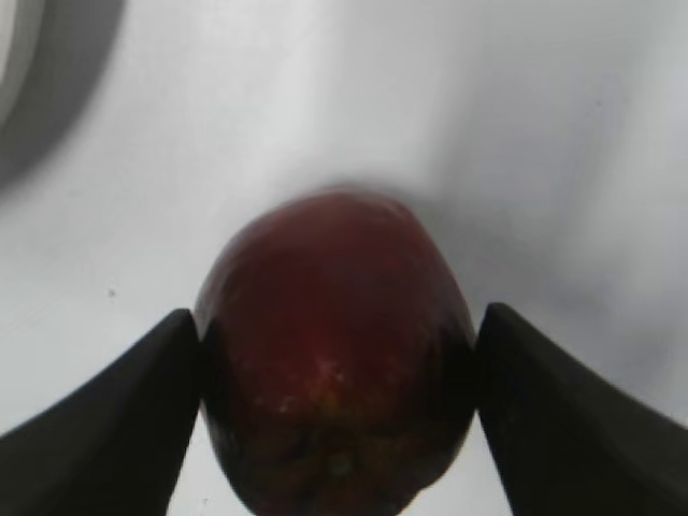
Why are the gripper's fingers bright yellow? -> They aren't; they're black
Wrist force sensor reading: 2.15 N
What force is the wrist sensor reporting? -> The wrist sensor is reporting 2.15 N.
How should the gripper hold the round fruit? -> Gently, to avoid bruising it
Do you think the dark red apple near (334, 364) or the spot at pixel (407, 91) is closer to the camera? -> the dark red apple near (334, 364)
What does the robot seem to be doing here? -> Grasping a piece of fruit
